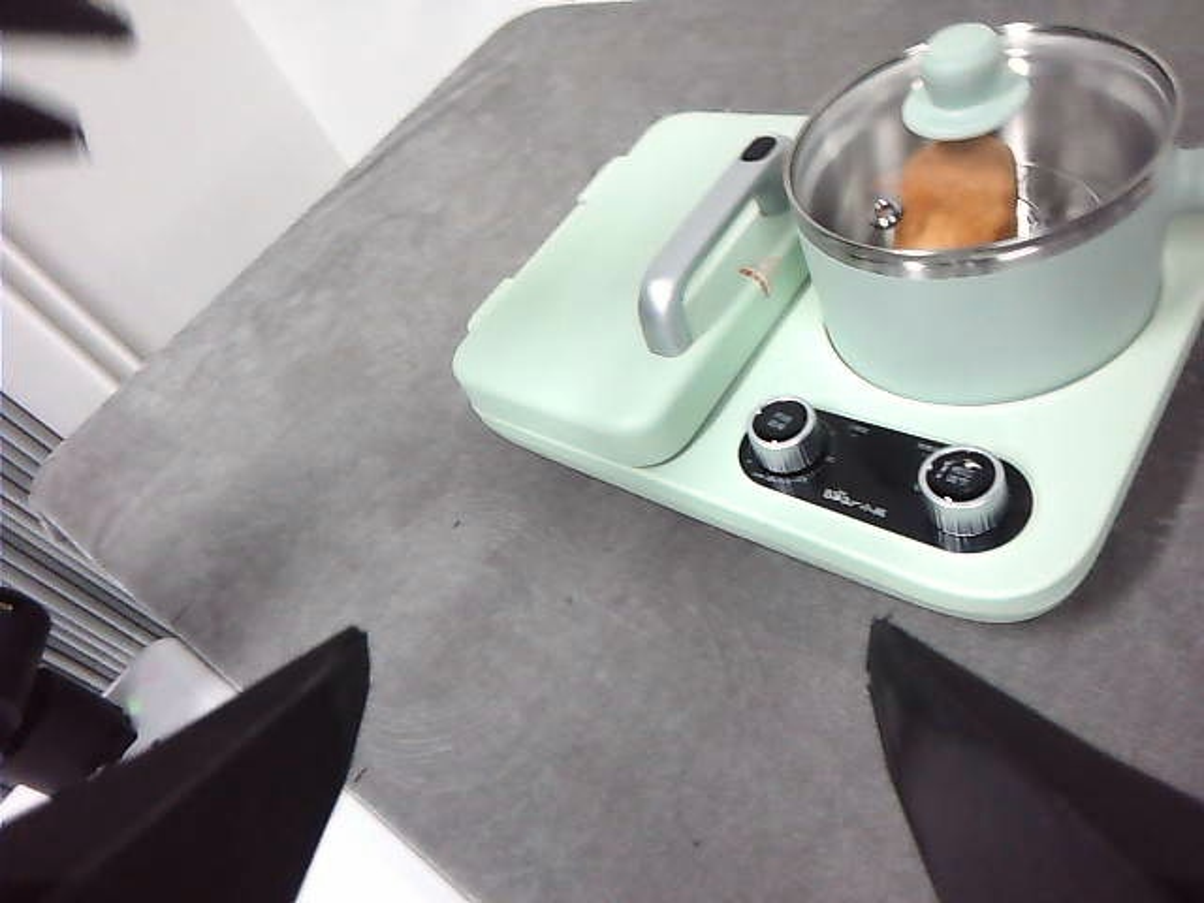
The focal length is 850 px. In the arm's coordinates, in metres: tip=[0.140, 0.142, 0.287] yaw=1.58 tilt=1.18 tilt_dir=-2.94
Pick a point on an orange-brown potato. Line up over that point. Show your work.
Orange-brown potato: at (958, 194)
Going straight down, the gripper lands: below the image
Gap right in the image ≈ 0.099 m
Gap up in the image ≈ 0.263 m
Image right, in the arm's axes = (cos(yaw), sin(yaw)) = (cos(1.58), sin(1.58)) = (-0.009, 1.000)
Image up, in the arm's axes = (-sin(yaw), cos(yaw)) = (-1.000, -0.009)
Move = gap right * image right + gap up * image up = 0.099 * (-0.009, 1.000) + 0.263 * (-1.000, -0.009) = (-0.264, 0.097) m
Goal = tip + move = (0.140, 0.142) + (-0.264, 0.097) = (-0.124, 0.239) m
Distance to move = sqrt((-0.264)^2 + 0.097^2) = 0.281 m
Lined up to begin with (within 0.02 m)? 0.281 >= 0.02, so no
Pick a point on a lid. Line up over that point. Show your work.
Lid: at (1026, 85)
Going straight down, the gripper lands: below the image
Gap right in the image ≈ 0.135 m
Gap up in the image ≈ 0.281 m
Image right, in the arm's axes = (cos(yaw), sin(yaw)) = (cos(1.58), sin(1.58)) = (-0.009, 1.000)
Image up, in the arm's axes = (-sin(yaw), cos(yaw)) = (-1.000, -0.009)
Move = gap right * image right + gap up * image up = 0.135 * (-0.009, 1.000) + 0.281 * (-1.000, -0.009) = (-0.282, 0.132) m
Goal = tip + move = (0.140, 0.142) + (-0.282, 0.132) = (-0.142, 0.274) m
Distance to move = sqrt((-0.282)^2 + 0.132^2) = 0.311 m
Lined up to begin with (within 0.02 m)? 0.311 >= 0.02, so no
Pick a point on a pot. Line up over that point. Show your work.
Pot: at (979, 311)
Going straight down, the gripper lands: below the image
Gap right in the image ≈ 0.092 m
Gap up in the image ≈ 0.216 m
Image right, in the arm's axes = (cos(yaw), sin(yaw)) = (cos(1.58), sin(1.58)) = (-0.009, 1.000)
Image up, in the arm's axes = (-sin(yaw), cos(yaw)) = (-1.000, -0.009)
Move = gap right * image right + gap up * image up = 0.092 * (-0.009, 1.000) + 0.216 * (-1.000, -0.009) = (-0.217, 0.090) m
Goal = tip + move = (0.140, 0.142) + (-0.217, 0.090) = (-0.077, 0.232) m
Distance to move = sqrt((-0.217)^2 + 0.090^2) = 0.235 m
Lined up to begin with (within 0.02 m)? 0.235 >= 0.02, so no
